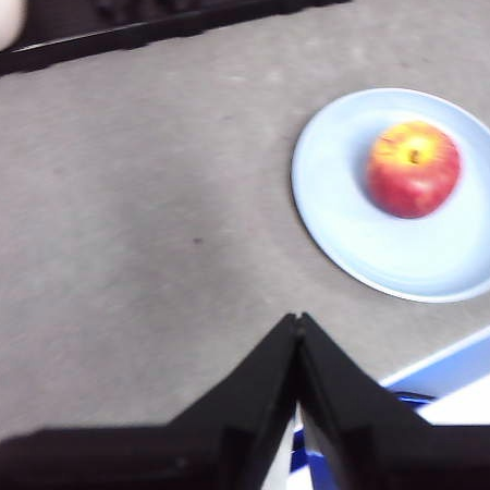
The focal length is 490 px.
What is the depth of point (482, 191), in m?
0.434
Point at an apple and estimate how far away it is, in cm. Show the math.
Pixel: (413, 171)
Edges: (390, 213), (433, 126)
Apparent span = sqrt((433 - 390)**2 + (213 - 126)**2) = 97 px
Actual span ~ 7.8 cm
Distance from the camera = focal length * actual span / apparent span = 490 * 7.8 / 97 = 39.4 cm
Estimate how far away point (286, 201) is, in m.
0.409
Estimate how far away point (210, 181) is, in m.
0.407
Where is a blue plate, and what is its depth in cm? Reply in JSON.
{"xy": [456, 253], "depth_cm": 40.6}
